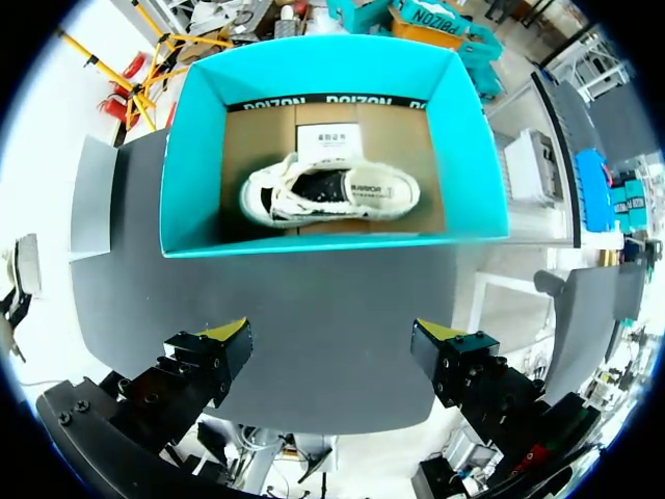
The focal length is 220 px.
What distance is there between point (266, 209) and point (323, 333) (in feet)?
0.715

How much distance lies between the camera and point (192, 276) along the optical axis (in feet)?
1.132

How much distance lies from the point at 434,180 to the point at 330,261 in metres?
0.229

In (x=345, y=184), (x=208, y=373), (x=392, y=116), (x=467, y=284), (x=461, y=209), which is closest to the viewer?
(x=208, y=373)

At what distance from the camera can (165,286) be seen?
1.130 ft

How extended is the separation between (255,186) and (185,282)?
237 millimetres

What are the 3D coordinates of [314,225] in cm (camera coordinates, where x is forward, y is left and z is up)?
(34.3, 3.1, 3.5)

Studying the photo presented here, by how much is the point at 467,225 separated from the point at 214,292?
0.431 meters

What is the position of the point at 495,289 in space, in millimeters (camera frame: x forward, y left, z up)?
(466, -431, -113)

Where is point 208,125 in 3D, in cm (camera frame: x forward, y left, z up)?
(27.5, 20.5, 19.9)

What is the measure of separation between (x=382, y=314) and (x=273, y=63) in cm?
43.8

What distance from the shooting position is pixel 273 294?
13.67 inches

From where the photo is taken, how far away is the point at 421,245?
34.9 centimetres

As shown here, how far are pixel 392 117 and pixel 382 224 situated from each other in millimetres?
200

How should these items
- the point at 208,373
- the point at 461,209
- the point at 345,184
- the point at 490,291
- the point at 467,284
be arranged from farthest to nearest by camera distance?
1. the point at 490,291
2. the point at 467,284
3. the point at 461,209
4. the point at 345,184
5. the point at 208,373

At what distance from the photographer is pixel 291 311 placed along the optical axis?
0.348m

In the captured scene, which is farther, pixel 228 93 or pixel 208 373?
pixel 228 93

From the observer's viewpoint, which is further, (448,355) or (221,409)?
(221,409)

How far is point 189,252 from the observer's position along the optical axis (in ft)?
0.639

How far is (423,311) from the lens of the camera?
351 mm

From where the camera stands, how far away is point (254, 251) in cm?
19.0

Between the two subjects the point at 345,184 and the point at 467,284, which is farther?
the point at 467,284

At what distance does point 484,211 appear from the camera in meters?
0.238
